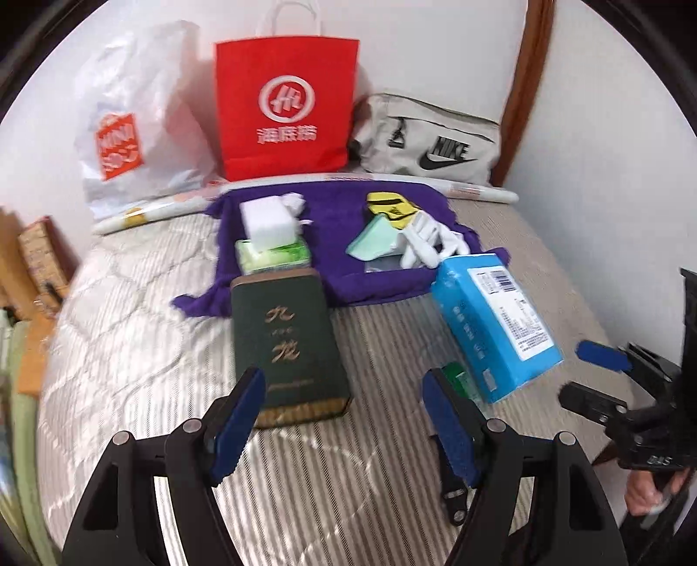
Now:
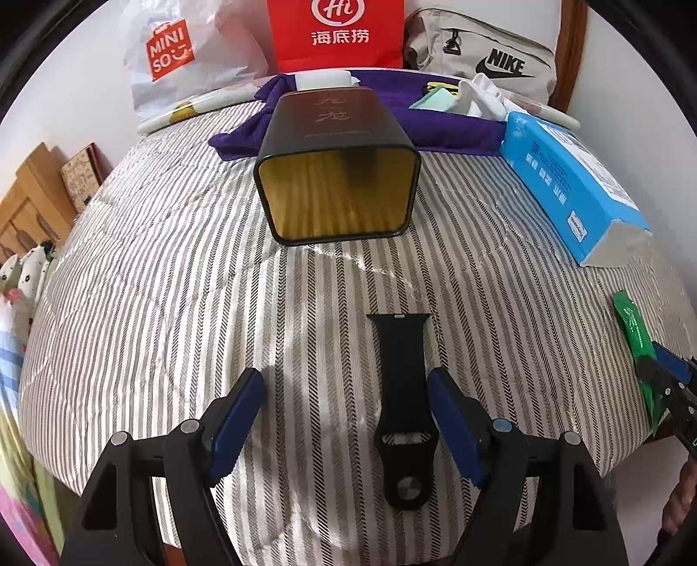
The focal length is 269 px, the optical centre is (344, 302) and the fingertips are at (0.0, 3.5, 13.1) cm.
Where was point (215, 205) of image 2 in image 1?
[193, 379]
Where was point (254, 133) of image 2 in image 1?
[214, 303]
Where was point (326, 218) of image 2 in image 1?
[286, 409]
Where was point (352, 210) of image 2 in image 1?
[303, 402]
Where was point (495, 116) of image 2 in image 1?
[428, 265]
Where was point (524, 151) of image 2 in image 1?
[452, 302]
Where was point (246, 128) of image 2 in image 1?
[207, 297]
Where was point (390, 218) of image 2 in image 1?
[332, 405]
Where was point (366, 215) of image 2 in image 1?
[315, 404]
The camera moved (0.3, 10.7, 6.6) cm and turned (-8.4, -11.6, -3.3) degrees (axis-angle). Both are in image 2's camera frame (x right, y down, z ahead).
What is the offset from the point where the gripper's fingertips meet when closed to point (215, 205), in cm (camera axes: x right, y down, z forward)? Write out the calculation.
Match in image 1: (193, 379)
Lens distortion: too large to triangulate
Depth ≈ 18.4 cm
Right of the camera ≈ -10.1 cm
Down from the camera ≈ -7.7 cm
Offset = (right, down, depth) - fingertips = (-10.1, -7.7, 18.4) - (0.0, 3.5, 13.1) = (-10.1, -11.2, 5.3) cm
Between the fingers? no
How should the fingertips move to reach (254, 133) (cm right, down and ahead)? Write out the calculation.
Match in image 1: (214, 303)
Lens distortion: too large to triangulate
Depth ≈ 19.0 cm
Right of the camera ≈ -7.9 cm
Down from the camera ≈ -14.7 cm
Offset = (right, down, depth) - fingertips = (-7.9, -14.7, 19.0) - (0.0, 3.5, 13.1) = (-7.9, -18.2, 5.9) cm
Between the fingers? no
